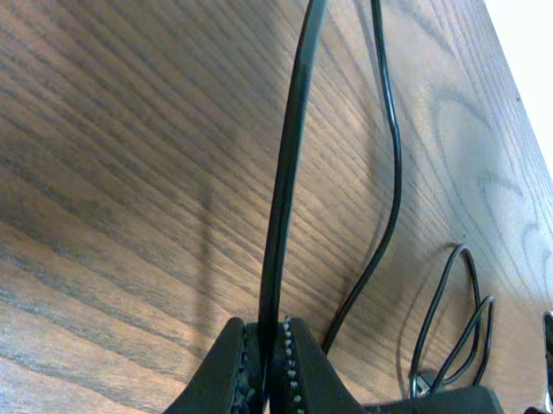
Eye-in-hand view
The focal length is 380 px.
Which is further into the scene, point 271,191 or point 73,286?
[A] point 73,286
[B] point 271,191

B

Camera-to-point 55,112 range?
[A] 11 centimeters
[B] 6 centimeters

A

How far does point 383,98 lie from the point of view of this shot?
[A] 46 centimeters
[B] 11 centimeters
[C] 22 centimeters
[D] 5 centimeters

C

